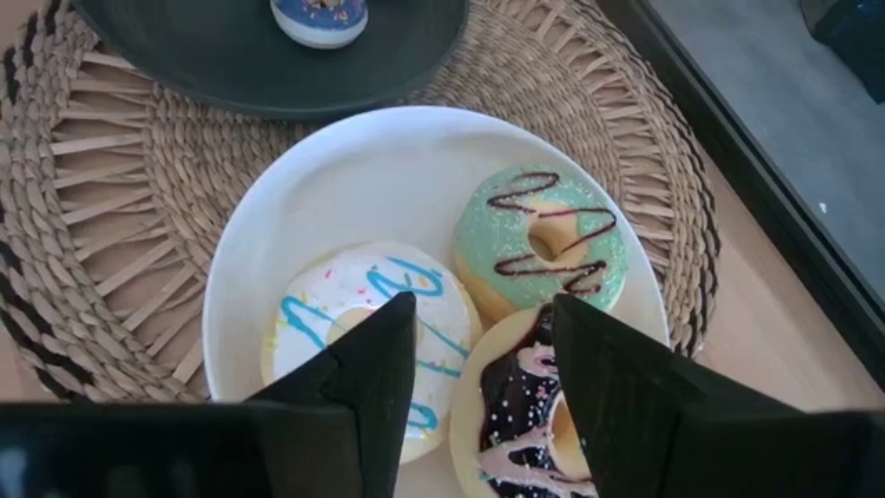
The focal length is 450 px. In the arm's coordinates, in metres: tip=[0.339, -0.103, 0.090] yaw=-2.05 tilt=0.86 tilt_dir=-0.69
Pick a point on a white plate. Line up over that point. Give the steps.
White plate: at (277, 208)
Spot straight below the gripper: (435, 373)
Error right in the picture ≈ -0.065 m
Error up in the picture ≈ 0.069 m
Picture right, in the arm's axes = (cos(yaw), sin(yaw)) = (cos(-2.05), sin(-2.05)) = (-0.461, -0.887)
Picture up, in the arm's axes = (-sin(yaw), cos(yaw)) = (0.887, -0.461)
Move = error right * picture right + error up * picture up = -0.065 * (-0.461, -0.887) + 0.069 * (0.887, -0.461) = (0.091, 0.026) m
New position = tip + move = (0.339, -0.103) + (0.091, 0.026) = (0.430, -0.077) m
Distance to move = sqrt(0.091^2 + 0.026^2) = 0.095 m
Lined up before moving (within 0.02 m)? 0.095 >= 0.02, so no
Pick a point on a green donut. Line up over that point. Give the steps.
Green donut: at (544, 249)
Spot straight below the gripper: (435, 373)
Error right in the picture ≈ 0.052 m
Error up in the picture ≈ 0.060 m
Picture right, in the arm's axes = (cos(yaw), sin(yaw)) = (cos(-2.05), sin(-2.05)) = (-0.461, -0.887)
Picture up, in the arm's axes = (-sin(yaw), cos(yaw)) = (0.887, -0.461)
Move = error right * picture right + error up * picture up = 0.052 * (-0.461, -0.887) + 0.060 * (0.887, -0.461) = (0.029, -0.074) m
New position = tip + move = (0.339, -0.103) + (0.029, -0.074) = (0.368, -0.177) m
Distance to move = sqrt(0.029^2 + (-0.074)^2) = 0.079 m
Lined up before moving (within 0.02 m)? 0.079 >= 0.02, so no
